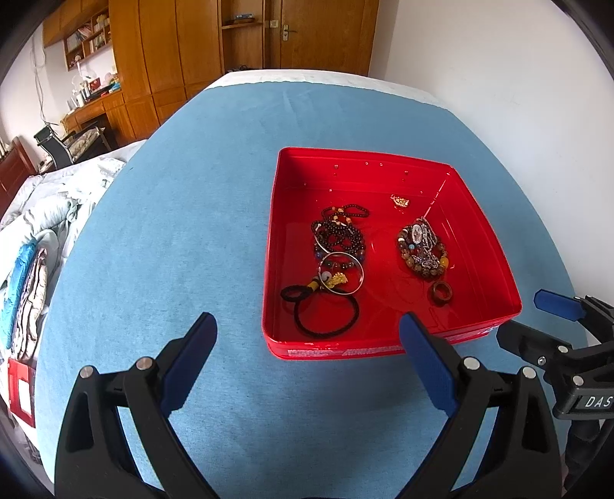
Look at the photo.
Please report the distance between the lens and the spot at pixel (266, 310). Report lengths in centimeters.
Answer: 16.1
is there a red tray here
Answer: Yes.
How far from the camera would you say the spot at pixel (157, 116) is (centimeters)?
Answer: 163.9
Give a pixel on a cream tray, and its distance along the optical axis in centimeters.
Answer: Cream tray not found.
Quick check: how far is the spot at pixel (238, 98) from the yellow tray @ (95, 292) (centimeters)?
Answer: No yellow tray in view.
